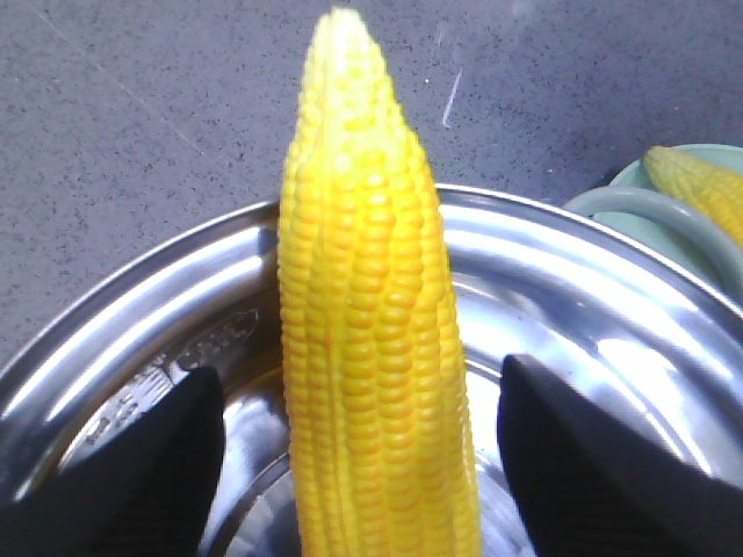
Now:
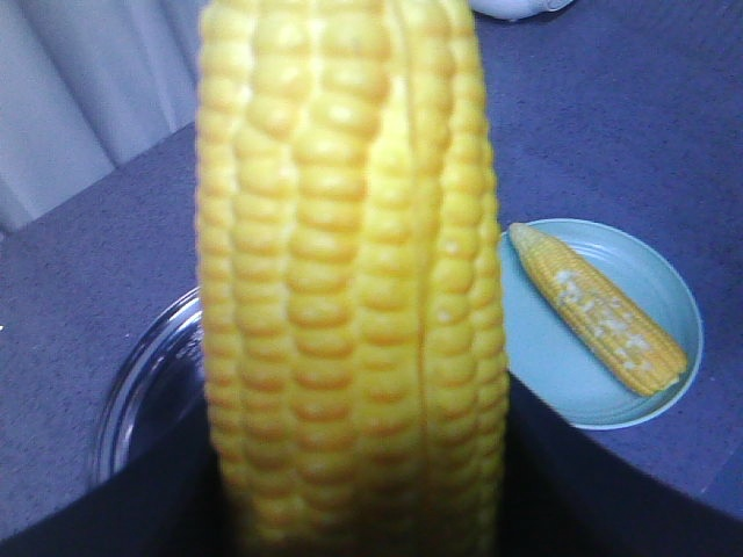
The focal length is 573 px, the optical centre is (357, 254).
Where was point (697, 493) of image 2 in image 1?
out of view
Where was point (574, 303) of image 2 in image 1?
out of view
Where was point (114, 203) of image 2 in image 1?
out of view
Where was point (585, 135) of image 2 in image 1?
[685, 31]
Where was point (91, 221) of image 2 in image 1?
out of view
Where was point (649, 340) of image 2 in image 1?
out of view
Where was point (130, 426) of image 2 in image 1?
out of view
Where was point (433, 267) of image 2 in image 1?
moved
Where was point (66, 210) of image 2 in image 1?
out of view
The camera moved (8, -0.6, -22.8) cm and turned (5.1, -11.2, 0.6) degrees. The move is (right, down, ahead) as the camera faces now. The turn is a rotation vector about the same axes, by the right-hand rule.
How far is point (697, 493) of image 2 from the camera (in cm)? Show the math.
Same point in image 1: out of view, so can't triangulate
Estimated depth ≈ 39.8 cm
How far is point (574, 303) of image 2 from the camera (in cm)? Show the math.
Same point in image 1: out of view, so can't triangulate
Estimated depth ≈ 44.4 cm
